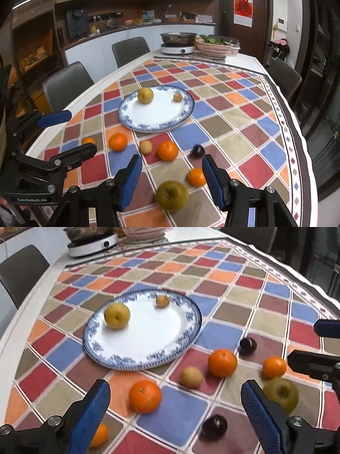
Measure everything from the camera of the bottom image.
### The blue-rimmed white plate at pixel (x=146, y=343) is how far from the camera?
31.6 cm

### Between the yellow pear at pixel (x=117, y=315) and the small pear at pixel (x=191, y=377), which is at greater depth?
the yellow pear

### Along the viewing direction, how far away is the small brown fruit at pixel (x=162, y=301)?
37.6 cm

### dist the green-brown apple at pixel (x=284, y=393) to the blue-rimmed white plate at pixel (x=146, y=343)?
21.9 cm

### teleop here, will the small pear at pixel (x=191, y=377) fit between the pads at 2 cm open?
nope

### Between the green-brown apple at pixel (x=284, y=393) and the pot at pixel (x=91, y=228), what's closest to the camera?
the green-brown apple

